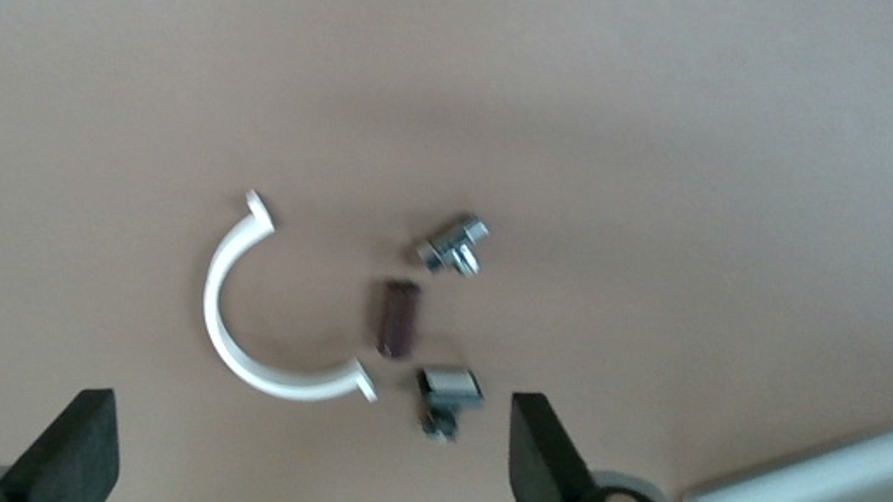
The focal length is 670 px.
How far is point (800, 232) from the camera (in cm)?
60.6
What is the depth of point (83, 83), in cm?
49.2
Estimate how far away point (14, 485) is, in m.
0.11
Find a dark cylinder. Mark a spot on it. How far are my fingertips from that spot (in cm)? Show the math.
Where the fingertips would meet: pixel (313, 429), depth ≈ 16.4 cm
Dark cylinder: pixel (402, 294), depth ≈ 54.4 cm
Ahead = object depth - fingertip depth = 54.4 - 16.4 = 38.0 cm
Right of the fingertips ≈ 4.9 cm
Down from the fingertips ≈ 3.3 cm
Total distance = √(ahead² + right² + down²) = √(38.0² + 4.9² + 3.3²) = 38.5 cm
